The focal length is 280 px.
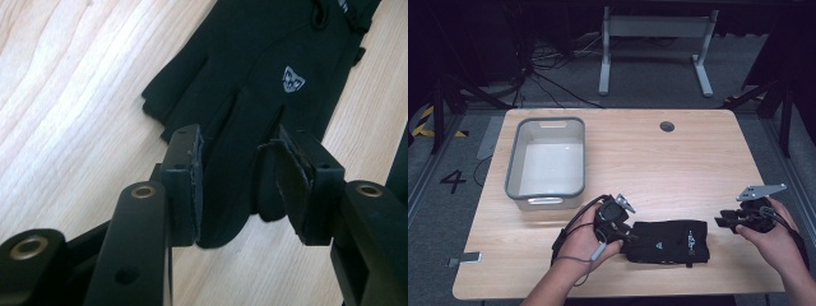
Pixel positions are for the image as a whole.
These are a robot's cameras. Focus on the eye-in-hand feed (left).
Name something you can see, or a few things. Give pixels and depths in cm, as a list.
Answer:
- black fabric fingerless glove [256,82]: 16.8 cm

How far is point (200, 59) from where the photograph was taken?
16.8 cm

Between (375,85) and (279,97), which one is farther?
(375,85)

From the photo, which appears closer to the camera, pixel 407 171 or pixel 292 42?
pixel 292 42

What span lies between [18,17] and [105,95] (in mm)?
70

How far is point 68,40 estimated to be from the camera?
0.17m

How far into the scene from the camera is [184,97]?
16.3 centimetres

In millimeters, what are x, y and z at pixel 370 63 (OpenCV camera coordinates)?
(131, -71, 210)

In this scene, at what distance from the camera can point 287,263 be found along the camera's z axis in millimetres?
165

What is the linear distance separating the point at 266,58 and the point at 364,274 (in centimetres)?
13.7

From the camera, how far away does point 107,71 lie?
17.4 centimetres

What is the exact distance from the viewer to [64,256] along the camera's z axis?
6.2cm

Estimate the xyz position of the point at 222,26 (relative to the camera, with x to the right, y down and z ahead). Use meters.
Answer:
(0.012, -0.079, 0.171)

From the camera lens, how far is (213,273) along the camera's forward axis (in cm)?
15.7

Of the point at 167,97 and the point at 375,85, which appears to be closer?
the point at 167,97

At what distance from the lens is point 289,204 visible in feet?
0.32

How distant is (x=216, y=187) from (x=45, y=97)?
11.1 centimetres
